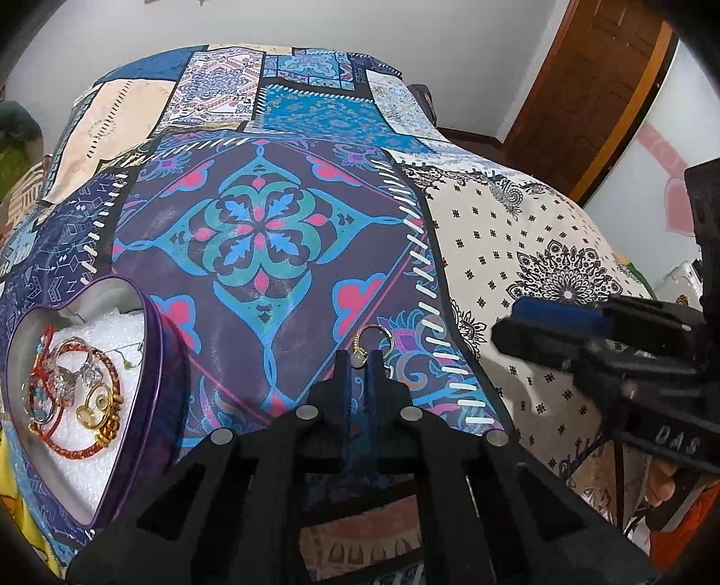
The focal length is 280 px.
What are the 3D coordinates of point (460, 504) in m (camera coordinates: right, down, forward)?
(0.021, 0.045, 0.043)

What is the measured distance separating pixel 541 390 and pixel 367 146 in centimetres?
22.4

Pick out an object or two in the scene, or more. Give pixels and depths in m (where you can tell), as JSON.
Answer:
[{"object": "gold ring earring", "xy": [374, 335]}, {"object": "wooden door", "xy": [593, 85]}, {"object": "purple heart-shaped tin", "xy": [155, 360], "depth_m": 0.072}]

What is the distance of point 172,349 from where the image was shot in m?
0.087

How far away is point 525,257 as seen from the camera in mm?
197

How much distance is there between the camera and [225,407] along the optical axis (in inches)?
3.70

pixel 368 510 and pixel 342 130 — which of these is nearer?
pixel 368 510

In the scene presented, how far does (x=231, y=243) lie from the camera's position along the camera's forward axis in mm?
129

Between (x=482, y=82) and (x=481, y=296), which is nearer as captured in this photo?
(x=481, y=296)

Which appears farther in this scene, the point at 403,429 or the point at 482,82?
the point at 482,82

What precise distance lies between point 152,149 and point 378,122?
1.210 ft

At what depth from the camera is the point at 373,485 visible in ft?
0.307

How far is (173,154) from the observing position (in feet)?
0.493

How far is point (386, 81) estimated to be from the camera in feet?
1.624

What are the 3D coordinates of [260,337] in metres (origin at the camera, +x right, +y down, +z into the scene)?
(-0.044, 0.021, 0.114)

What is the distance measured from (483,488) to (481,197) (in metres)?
0.210

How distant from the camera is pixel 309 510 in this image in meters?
0.081

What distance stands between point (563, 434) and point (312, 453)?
153 millimetres
